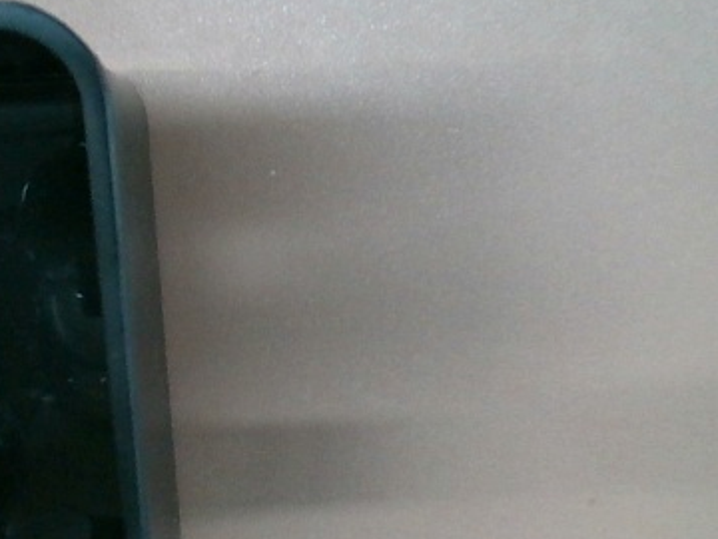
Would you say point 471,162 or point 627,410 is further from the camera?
point 627,410

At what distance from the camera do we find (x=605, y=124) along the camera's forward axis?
22.1cm

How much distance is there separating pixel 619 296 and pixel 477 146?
6.2 cm

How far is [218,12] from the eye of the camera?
0.199 metres

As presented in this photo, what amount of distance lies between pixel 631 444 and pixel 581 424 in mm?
18

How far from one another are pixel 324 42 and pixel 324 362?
0.089 m

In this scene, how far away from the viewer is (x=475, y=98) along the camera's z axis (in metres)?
0.214

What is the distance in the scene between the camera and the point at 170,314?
8.57 inches

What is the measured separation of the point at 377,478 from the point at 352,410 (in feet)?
0.080

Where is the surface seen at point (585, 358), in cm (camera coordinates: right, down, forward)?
(6.6, 2.7, 23.7)

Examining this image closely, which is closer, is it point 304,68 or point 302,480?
point 304,68

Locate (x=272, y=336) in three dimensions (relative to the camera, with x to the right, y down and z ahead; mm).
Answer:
(-25, 19, 223)

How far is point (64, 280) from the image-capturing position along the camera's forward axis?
0.206 metres

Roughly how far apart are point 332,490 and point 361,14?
0.138m

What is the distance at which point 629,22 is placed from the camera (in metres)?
0.215

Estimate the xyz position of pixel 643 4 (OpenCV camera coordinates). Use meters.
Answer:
(0.073, -0.069, 0.214)

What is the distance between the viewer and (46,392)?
0.697ft

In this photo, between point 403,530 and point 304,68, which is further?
point 403,530

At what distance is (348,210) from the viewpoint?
0.217m

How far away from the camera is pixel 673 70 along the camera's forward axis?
0.721 feet

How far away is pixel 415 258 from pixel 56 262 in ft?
0.329
